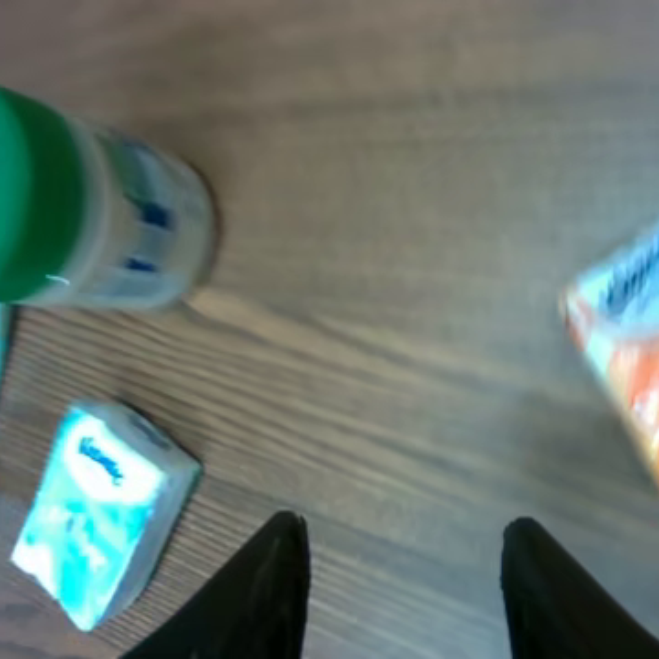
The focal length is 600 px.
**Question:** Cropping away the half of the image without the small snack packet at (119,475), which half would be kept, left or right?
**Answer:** left

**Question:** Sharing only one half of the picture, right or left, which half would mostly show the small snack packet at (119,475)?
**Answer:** left

